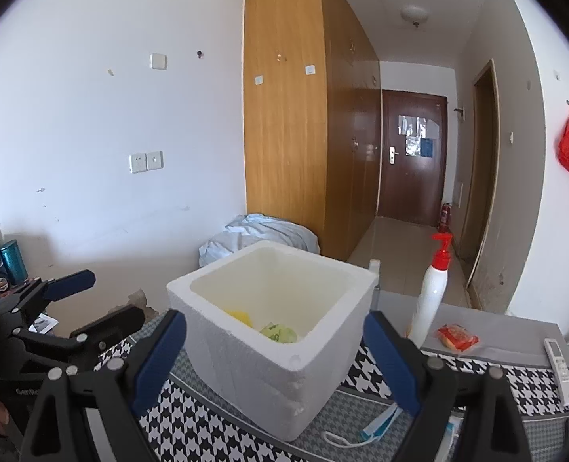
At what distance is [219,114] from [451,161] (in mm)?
3286

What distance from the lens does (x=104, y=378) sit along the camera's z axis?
51 mm

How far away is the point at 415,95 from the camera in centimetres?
282.8

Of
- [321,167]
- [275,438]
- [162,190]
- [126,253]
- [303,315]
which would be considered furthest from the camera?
[321,167]

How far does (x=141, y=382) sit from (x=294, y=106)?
4.958ft

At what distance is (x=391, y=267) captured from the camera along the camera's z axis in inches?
84.57

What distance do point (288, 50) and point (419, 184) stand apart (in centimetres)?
289.2

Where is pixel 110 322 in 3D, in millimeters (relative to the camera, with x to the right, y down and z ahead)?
(-102, 53, 108)

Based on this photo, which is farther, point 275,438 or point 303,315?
point 303,315

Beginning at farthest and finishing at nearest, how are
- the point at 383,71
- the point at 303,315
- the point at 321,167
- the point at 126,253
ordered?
the point at 383,71, the point at 321,167, the point at 126,253, the point at 303,315

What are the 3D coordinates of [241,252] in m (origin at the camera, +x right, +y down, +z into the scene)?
(-0.059, 0.029, 0.328)

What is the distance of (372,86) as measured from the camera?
244.7cm

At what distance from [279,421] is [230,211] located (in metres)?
1.484

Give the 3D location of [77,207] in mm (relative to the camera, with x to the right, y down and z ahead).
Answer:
(-839, -112, 721)

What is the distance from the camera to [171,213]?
1176 mm

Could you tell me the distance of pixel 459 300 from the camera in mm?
1569

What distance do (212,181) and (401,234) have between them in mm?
2562

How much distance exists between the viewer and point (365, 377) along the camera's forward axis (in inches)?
11.67

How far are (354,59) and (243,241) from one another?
1.814m

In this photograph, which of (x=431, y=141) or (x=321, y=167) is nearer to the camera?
(x=321, y=167)

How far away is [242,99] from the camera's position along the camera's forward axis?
1457mm

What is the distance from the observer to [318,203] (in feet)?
4.800

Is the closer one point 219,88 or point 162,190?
point 162,190
